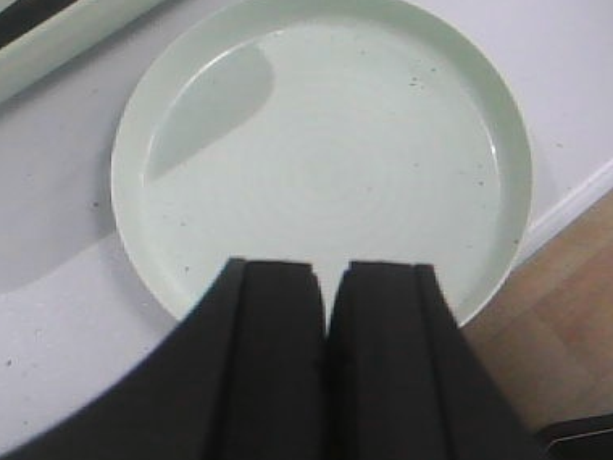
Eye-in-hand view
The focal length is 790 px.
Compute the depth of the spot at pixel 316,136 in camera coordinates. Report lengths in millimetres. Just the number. 368
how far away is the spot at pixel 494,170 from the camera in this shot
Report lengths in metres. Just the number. 0.359
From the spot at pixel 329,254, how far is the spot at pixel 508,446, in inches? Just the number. 10.6
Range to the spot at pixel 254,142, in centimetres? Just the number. 36.7
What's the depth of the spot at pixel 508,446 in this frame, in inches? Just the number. 3.1
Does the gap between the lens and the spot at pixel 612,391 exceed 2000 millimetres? no
